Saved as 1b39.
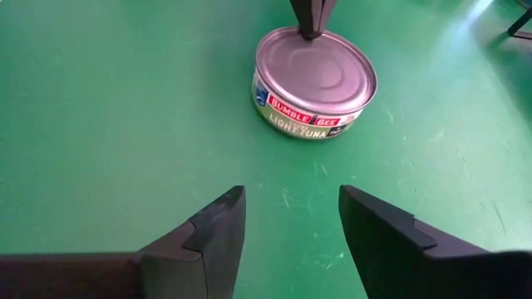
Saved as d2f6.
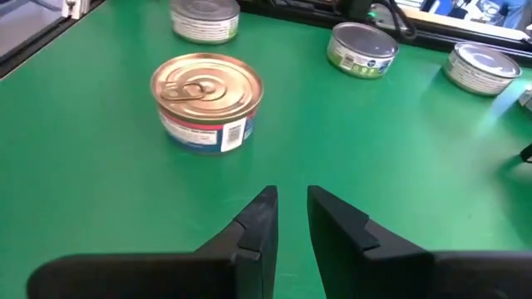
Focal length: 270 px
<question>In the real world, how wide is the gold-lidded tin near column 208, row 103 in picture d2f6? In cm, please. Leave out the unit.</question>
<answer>7.2</answer>
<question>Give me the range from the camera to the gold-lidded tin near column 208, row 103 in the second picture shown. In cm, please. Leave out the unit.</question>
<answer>19.5</answer>
